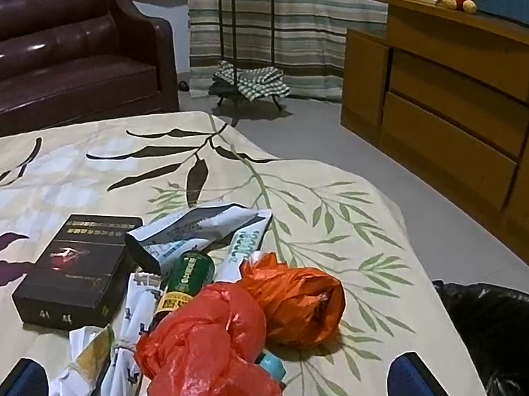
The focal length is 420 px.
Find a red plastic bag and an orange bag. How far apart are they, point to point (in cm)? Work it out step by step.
Red plastic bag: at (210, 368), depth ≈ 14.2 cm
Orange bag: at (296, 304), depth ≈ 19.9 cm
Offset across the image ≈ 4.3 cm
Depth offset = 19.9 - 14.2 = 5.7 cm
Straight-line distance = √(offset across the image² + depth offset²) = √(4.3² + 5.7²) = 7.1 cm
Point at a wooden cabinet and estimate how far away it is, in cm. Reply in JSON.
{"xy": [485, 113], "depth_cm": 110.7}
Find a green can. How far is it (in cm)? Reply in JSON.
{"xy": [187, 275], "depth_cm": 23.5}
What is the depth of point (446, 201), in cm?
140.2
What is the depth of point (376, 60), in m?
1.538
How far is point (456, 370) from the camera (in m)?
0.191
